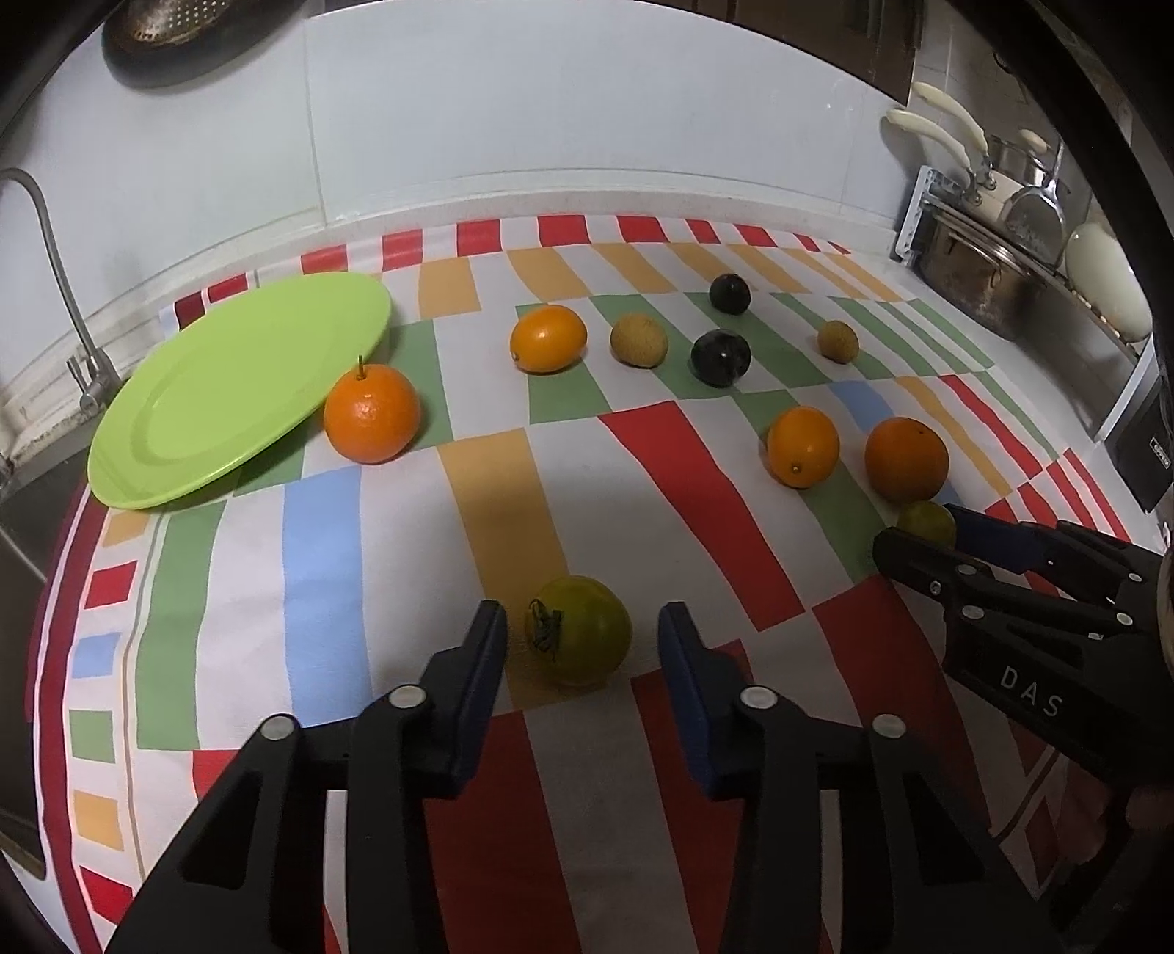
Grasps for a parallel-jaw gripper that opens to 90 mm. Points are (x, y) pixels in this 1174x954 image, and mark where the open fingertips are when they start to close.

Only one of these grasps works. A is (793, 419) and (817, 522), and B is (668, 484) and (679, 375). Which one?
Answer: A

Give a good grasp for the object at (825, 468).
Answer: [[741, 432], [848, 495]]

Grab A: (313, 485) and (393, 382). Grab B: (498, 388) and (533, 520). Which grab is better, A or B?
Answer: A

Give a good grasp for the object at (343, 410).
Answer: [[323, 474], [432, 396]]

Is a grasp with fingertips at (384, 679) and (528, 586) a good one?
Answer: No

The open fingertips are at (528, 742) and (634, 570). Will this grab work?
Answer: Yes

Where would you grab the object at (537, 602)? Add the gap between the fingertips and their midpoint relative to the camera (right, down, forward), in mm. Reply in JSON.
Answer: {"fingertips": [[486, 634], [663, 652]], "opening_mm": 50, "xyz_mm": [-2, 41, 122]}

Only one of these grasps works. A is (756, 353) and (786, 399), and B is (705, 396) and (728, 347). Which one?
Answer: B

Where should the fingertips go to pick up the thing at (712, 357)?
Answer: [[654, 382], [776, 364]]

